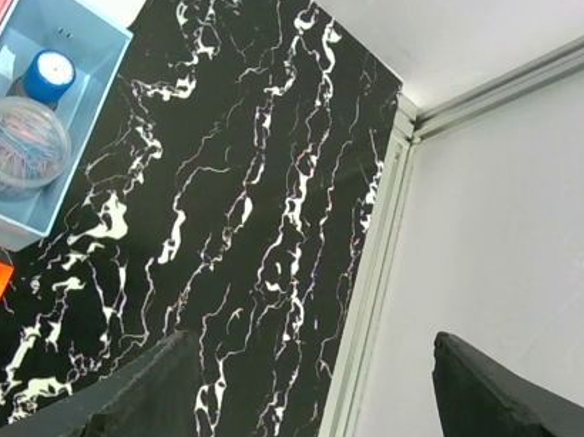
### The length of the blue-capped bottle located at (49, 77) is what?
~4 centimeters

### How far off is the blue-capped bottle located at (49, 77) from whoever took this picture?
~37 centimeters

